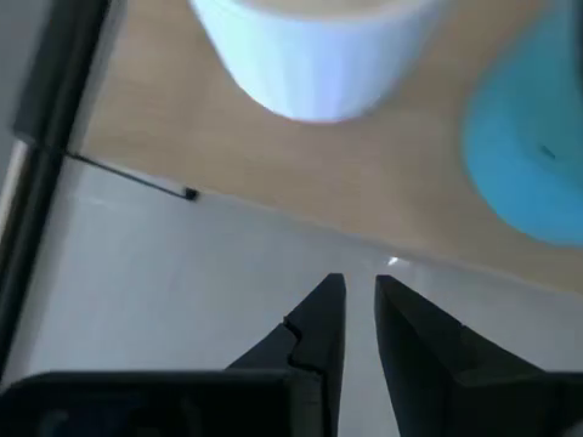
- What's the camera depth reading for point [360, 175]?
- about 18.3 centimetres
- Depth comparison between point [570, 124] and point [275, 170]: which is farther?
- point [275, 170]
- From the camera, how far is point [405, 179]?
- about 18.6 centimetres
